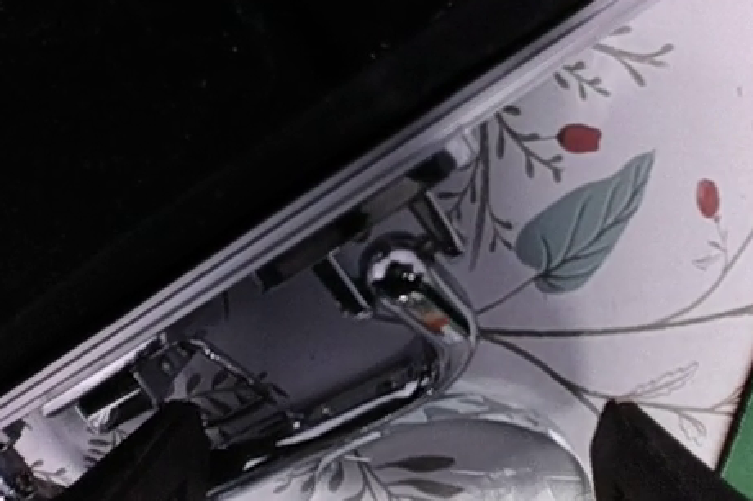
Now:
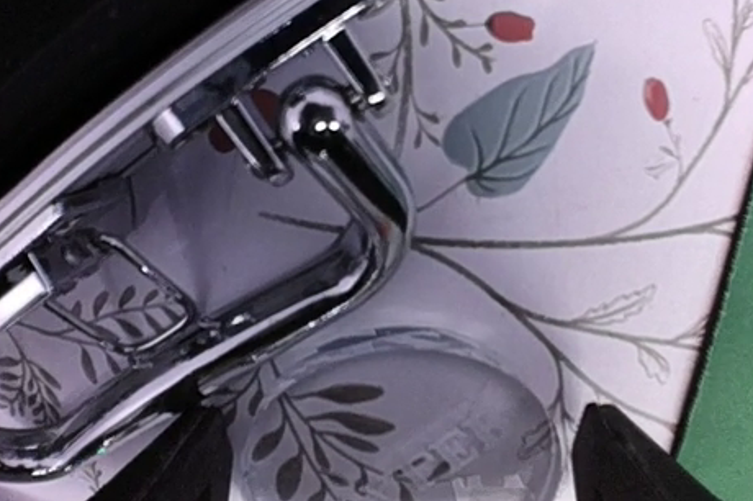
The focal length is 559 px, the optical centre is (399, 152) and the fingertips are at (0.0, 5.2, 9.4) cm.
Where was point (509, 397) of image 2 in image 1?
[564, 465]
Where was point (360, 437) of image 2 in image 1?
[432, 499]
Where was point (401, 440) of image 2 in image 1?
out of view
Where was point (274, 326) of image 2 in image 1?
[349, 421]
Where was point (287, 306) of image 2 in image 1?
[360, 405]
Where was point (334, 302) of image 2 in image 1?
[400, 403]
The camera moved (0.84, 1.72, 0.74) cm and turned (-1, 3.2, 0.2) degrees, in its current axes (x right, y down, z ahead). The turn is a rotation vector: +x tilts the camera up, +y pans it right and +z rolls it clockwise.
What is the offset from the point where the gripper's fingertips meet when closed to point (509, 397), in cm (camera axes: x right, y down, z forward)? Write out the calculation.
In image 1: (564, 465)
Lens distortion: too large to triangulate
Depth ≈ 9.8 cm
Right of the camera ≈ 2.1 cm
Down from the camera ≈ 4.7 cm
Offset = (right, down, depth) − fingertips = (2.1, 4.7, 9.8) − (0.0, 5.2, 9.4) = (2.1, -0.5, 0.4) cm
Is that point where the fingertips would close? maybe
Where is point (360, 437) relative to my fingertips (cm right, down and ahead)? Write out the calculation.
In image 1: (432, 499)
Lens distortion: too large to triangulate
Depth ≈ 9.7 cm
Right of the camera ≈ -0.7 cm
Down from the camera ≈ 5.4 cm
Offset = (right, down, depth) − fingertips = (-0.7, 5.4, 9.7) − (0.0, 5.2, 9.4) = (-0.7, 0.2, 0.3) cm
Is that point where the fingertips would close? yes
